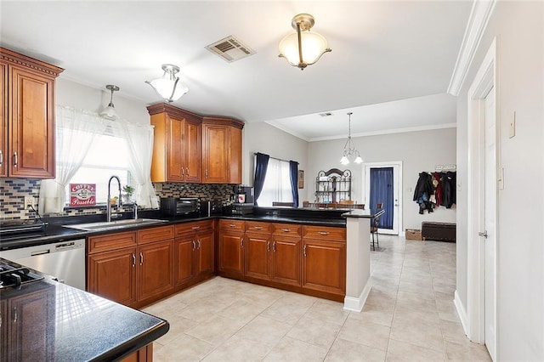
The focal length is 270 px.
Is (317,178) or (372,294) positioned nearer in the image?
(372,294)

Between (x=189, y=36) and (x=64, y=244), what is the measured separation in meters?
1.98

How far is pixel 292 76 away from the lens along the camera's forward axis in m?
2.81

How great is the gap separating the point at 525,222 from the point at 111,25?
2.70 metres

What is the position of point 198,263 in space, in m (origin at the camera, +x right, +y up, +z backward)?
(-0.97, -1.08, -3.56)

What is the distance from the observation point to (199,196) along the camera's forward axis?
442 centimetres

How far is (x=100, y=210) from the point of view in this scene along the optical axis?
3.14 meters

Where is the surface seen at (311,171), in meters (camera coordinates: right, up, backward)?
(1.20, 0.30, -8.20)

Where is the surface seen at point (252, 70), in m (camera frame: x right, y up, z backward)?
(-0.19, 1.09, -2.68)

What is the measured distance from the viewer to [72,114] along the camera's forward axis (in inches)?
114

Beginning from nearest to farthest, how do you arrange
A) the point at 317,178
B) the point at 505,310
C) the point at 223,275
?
1. the point at 505,310
2. the point at 223,275
3. the point at 317,178

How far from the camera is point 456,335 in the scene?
92.4 inches

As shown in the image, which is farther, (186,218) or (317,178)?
(317,178)

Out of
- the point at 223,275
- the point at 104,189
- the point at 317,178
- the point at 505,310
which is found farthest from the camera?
the point at 317,178

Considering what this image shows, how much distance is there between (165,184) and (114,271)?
1.53m

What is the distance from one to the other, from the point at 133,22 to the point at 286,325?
2782mm

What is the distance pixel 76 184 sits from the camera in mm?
2961

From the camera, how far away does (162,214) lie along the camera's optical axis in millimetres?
3748

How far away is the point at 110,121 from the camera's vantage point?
3242mm

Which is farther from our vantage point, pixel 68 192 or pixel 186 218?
pixel 186 218

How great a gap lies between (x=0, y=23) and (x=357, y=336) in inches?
144

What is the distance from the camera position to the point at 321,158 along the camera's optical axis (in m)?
8.05

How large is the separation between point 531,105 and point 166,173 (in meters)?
3.49
